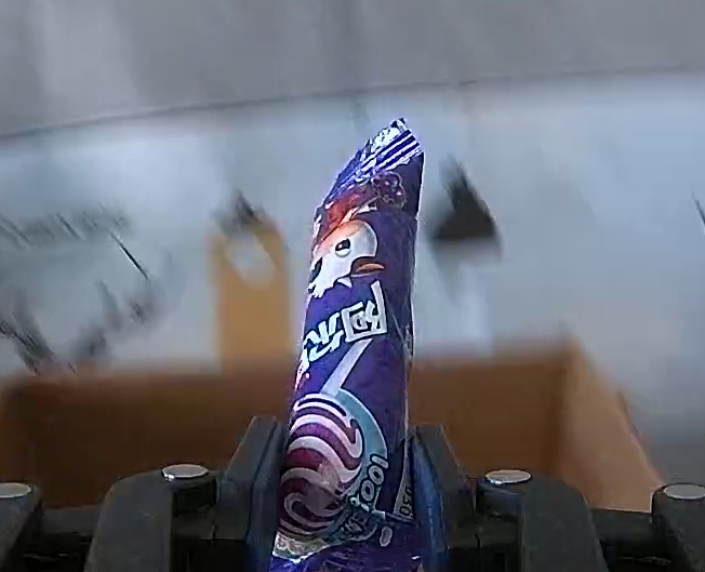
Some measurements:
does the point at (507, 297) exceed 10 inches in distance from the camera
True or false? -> true
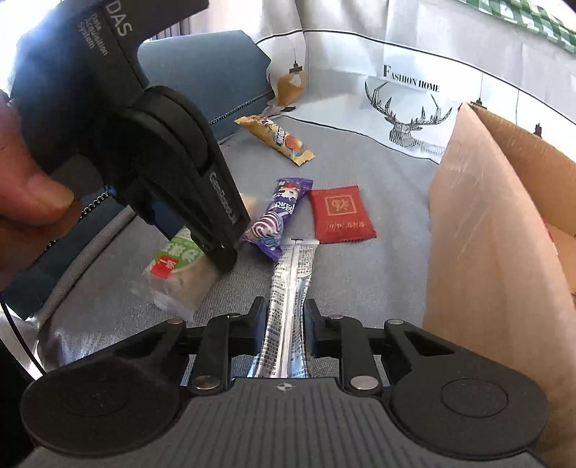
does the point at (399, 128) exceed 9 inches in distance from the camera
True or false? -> true
